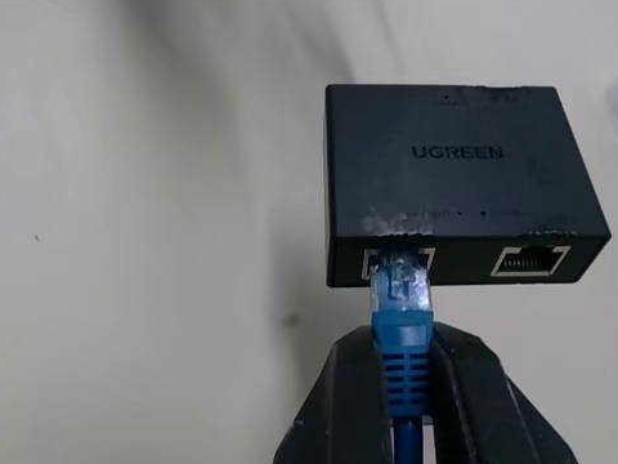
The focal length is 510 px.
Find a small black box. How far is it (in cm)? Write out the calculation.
Pixel: (466, 175)
Endpoints: (327, 186), (590, 182)
Size in pixels = √((590 - 327)² + (186 - 182)²) = 263 px
True size ≈ 5.4 cm
Distance = focal length · true size / size in pixels = 510 · 5.4 / 263 = 10.5 cm
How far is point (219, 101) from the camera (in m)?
0.180
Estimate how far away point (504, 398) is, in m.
0.070
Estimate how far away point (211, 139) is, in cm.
17.1
